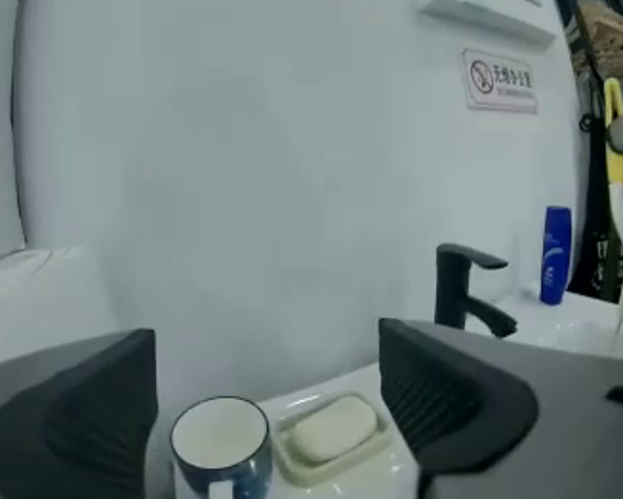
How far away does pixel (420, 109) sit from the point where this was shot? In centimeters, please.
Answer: About 40.2 centimeters.
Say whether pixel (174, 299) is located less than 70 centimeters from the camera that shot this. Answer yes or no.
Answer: Yes.
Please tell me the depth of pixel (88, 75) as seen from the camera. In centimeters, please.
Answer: About 22.5 centimeters.
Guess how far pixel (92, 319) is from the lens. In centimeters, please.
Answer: About 26.0 centimeters.
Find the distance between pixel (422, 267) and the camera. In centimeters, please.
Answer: About 45.3 centimeters.
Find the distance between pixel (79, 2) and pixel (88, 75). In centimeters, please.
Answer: About 10.7 centimeters.
